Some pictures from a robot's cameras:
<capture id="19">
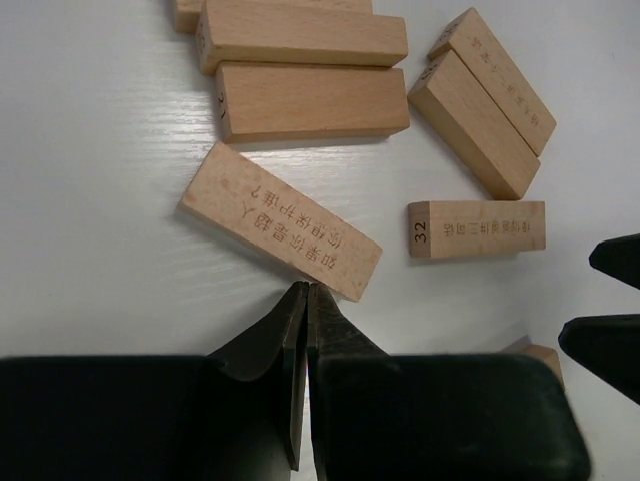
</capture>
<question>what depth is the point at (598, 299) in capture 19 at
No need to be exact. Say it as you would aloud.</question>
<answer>twenty-four centimetres</answer>
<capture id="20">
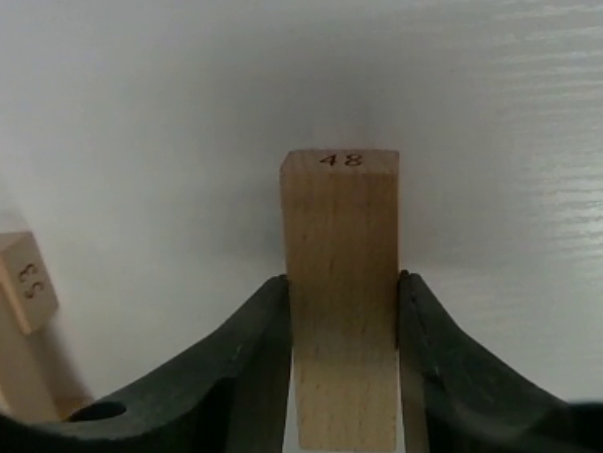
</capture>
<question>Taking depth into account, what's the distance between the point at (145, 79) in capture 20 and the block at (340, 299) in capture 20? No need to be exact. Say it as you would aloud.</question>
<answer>seven centimetres</answer>
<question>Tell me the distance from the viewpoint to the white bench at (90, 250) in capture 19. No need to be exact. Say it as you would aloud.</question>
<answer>twelve centimetres</answer>
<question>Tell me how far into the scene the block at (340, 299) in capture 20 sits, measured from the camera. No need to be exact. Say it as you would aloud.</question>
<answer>fourteen centimetres</answer>
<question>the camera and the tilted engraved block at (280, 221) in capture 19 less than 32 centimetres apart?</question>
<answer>yes</answer>
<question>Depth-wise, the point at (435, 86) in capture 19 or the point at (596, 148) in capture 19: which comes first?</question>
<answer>the point at (435, 86) in capture 19</answer>
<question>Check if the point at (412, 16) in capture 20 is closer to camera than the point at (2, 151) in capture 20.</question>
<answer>yes</answer>
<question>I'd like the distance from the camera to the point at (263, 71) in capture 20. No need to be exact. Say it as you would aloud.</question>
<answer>fifteen centimetres</answer>
